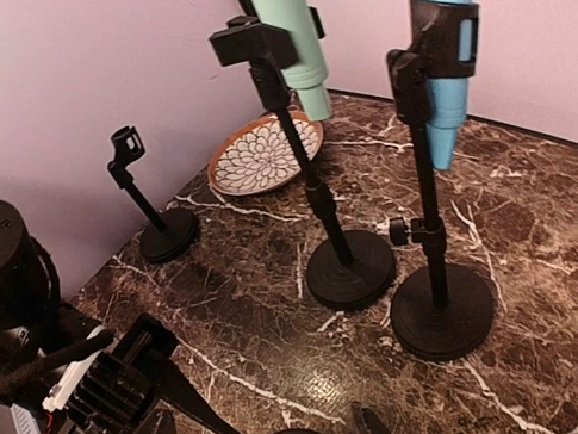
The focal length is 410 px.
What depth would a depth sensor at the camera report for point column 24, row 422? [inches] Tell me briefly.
Around 19.2 in.
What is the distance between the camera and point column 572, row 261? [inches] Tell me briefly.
14.9 in from the camera.
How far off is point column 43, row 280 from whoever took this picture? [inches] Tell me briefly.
Somewhere near 8.2 in.
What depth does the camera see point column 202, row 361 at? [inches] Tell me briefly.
Looks like 18.7 in.
